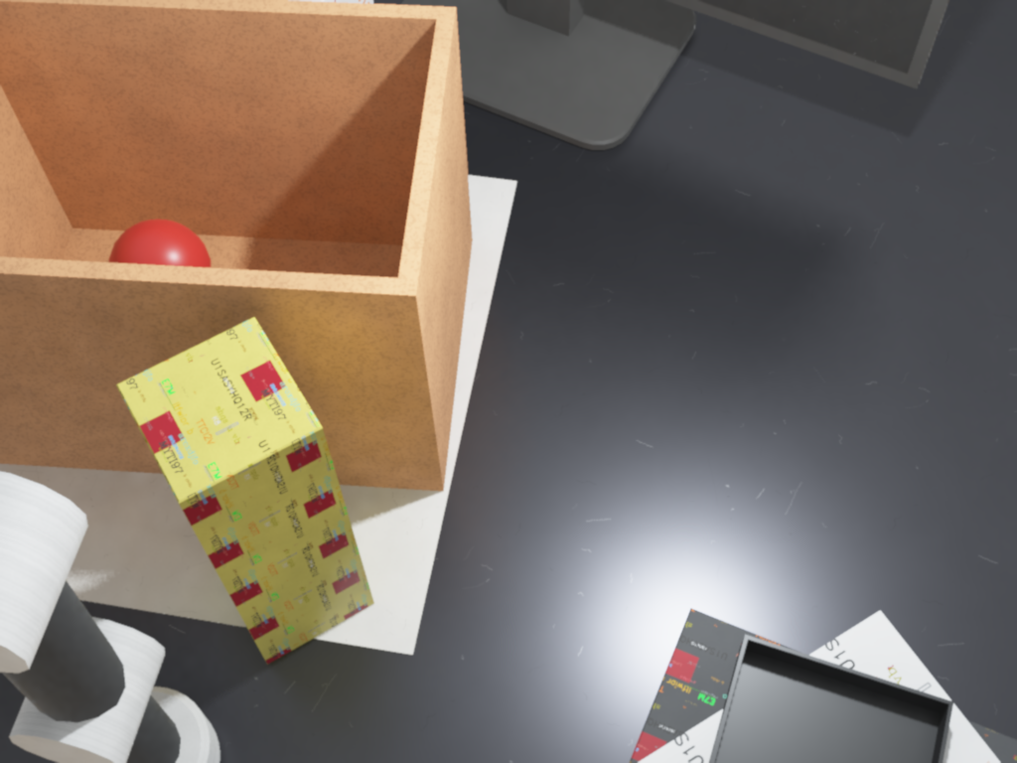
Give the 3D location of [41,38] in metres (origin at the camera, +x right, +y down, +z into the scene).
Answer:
(-0.279, -0.205, 0.774)

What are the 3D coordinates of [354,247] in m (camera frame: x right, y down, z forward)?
(-0.110, -0.095, 0.924)

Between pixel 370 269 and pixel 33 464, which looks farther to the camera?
pixel 370 269

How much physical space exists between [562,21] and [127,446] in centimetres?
47.0

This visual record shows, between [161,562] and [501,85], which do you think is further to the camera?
[501,85]

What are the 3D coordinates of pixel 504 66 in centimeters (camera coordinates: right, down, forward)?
(-0.3, -24.4, 100.3)

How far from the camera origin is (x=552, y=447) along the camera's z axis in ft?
2.77

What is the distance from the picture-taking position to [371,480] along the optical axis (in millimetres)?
822

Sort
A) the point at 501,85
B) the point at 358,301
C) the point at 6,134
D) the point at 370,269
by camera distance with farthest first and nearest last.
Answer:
1. the point at 501,85
2. the point at 370,269
3. the point at 6,134
4. the point at 358,301

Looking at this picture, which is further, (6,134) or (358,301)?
(6,134)

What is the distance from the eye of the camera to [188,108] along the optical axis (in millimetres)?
817

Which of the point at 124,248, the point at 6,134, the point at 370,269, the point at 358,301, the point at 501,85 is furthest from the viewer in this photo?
the point at 501,85

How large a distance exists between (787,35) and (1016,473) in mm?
333

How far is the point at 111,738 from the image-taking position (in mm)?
603

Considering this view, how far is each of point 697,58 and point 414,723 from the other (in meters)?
0.56

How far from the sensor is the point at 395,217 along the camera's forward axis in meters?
0.90

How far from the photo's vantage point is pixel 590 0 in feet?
3.40

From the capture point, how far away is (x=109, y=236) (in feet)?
3.06

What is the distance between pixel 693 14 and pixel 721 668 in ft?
1.78

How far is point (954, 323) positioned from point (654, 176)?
0.779ft

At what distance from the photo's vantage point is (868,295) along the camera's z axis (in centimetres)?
89.9

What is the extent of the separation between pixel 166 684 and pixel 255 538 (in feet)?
0.58

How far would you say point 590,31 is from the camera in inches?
40.15
